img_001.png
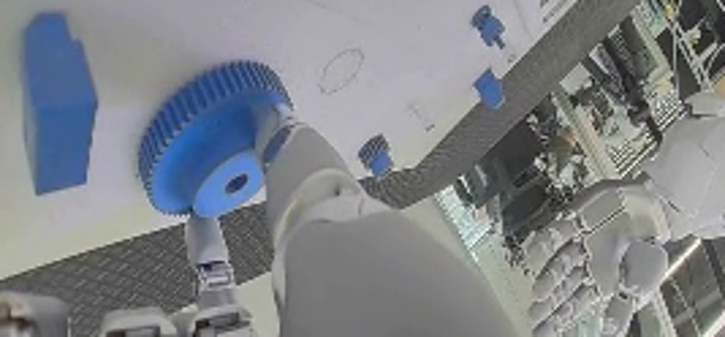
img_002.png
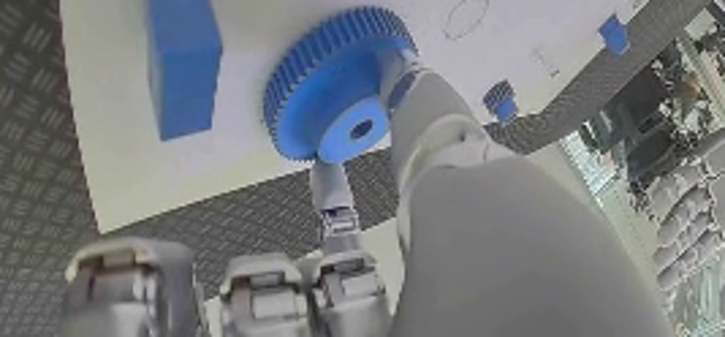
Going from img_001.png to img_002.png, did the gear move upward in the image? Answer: Yes
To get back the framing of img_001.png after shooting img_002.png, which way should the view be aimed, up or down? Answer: Up
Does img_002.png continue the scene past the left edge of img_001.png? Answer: Yes
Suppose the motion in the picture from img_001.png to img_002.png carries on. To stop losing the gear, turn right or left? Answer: Right
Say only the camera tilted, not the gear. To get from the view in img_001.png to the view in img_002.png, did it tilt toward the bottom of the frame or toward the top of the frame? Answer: Toward the bottom of the frame
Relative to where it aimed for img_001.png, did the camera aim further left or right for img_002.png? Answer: Left
